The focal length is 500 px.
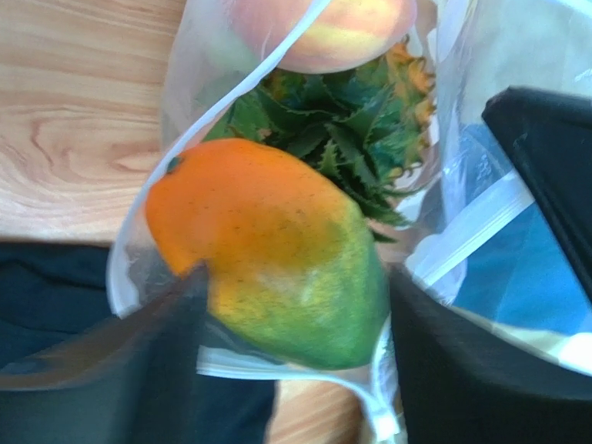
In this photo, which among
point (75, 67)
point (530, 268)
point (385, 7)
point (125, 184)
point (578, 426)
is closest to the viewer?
point (578, 426)

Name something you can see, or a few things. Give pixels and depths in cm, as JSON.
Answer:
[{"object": "orange-green mango", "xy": [263, 248], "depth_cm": 14.1}]

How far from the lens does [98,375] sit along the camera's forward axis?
0.069 metres

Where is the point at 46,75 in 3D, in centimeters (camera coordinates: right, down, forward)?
(-12.1, -7.2, 24.0)

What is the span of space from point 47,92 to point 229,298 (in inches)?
6.59

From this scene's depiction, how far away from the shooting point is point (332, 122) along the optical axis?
7.90 inches

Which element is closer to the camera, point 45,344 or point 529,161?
point 529,161

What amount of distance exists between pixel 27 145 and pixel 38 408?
0.225 metres

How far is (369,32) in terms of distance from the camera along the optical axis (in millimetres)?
182

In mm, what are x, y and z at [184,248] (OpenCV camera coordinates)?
(-32, 7, 146)

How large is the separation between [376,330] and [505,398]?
0.287 feet

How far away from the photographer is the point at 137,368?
83 millimetres

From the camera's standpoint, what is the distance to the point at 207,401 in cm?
34.8

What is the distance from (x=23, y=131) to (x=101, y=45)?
0.058 m

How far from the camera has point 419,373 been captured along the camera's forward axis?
106 mm

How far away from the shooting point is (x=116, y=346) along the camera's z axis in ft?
0.278

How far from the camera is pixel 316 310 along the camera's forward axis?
0.141m
